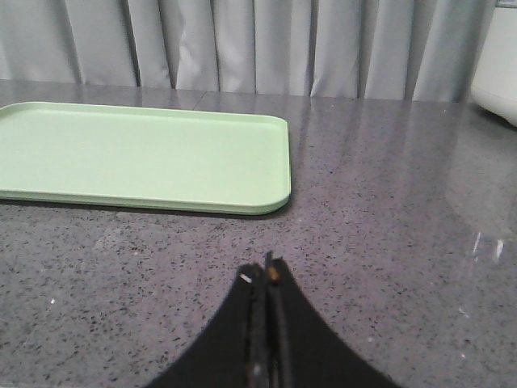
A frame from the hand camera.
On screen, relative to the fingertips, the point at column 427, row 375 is lower.
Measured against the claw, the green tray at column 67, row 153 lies left.
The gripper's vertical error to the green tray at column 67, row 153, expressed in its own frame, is 4.6 centimeters down.
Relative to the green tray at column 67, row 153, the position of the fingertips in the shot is lower.
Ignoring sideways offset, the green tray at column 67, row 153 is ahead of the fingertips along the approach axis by 30.8 centimeters.
